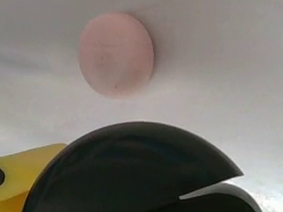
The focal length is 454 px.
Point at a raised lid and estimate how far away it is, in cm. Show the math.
Pixel: (115, 165)
Edges: (26, 199), (210, 143)
Size in pixels = sqrt((210 - 26)^2 + (199 - 143)^2) = 192 px
True size ≈ 3.7 cm
Distance from the camera = focal length * true size / size in pixels = 454 * 3.7 / 192 = 8.7 cm
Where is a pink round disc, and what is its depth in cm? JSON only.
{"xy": [116, 52], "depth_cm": 24.8}
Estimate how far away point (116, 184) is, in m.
0.08
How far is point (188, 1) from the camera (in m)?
0.24
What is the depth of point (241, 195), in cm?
9.3
